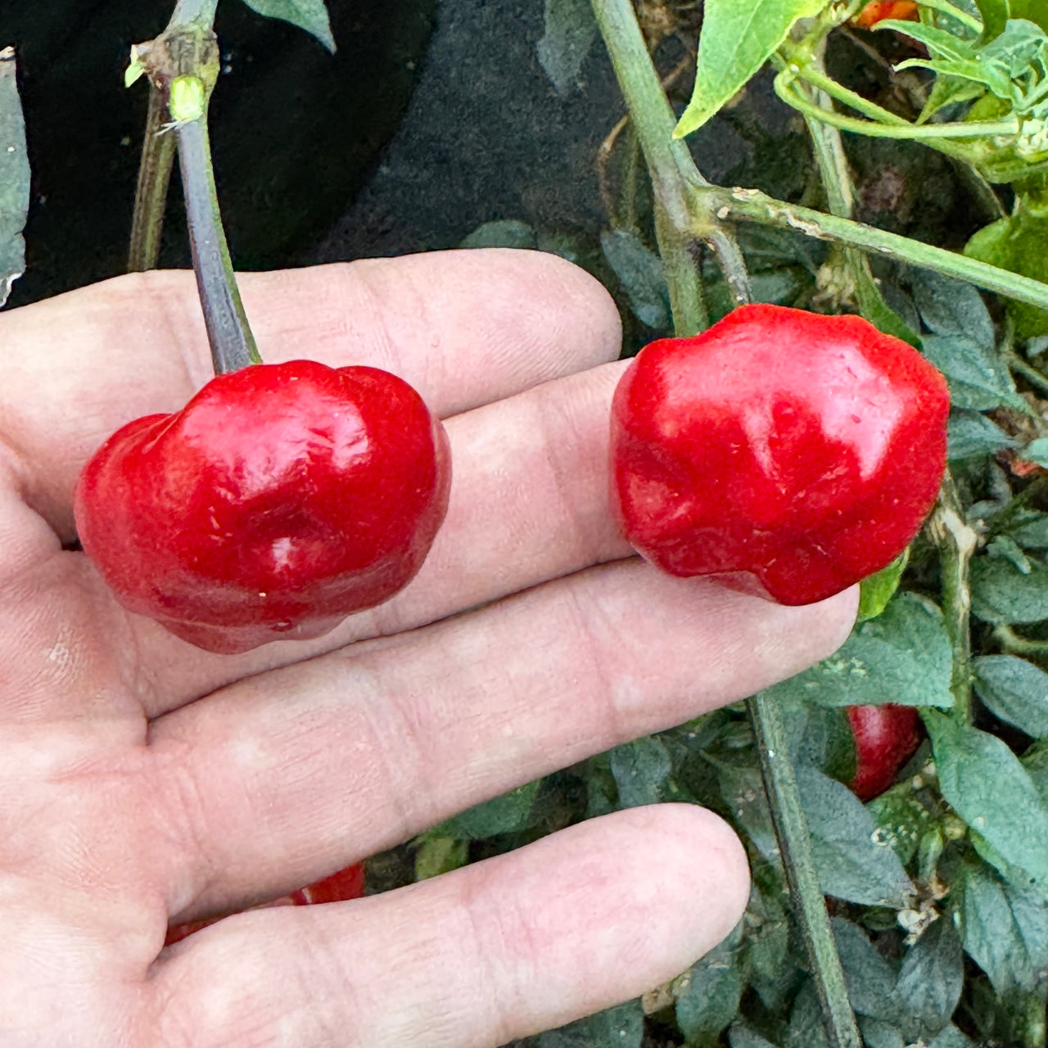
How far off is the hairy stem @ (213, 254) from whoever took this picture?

20 cm

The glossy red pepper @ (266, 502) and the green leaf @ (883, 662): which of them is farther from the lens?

The green leaf

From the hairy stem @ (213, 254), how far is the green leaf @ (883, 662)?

9 cm

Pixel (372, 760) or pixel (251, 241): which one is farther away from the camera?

Pixel (251, 241)

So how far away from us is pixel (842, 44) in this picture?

27 cm

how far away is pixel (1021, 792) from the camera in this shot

24 cm

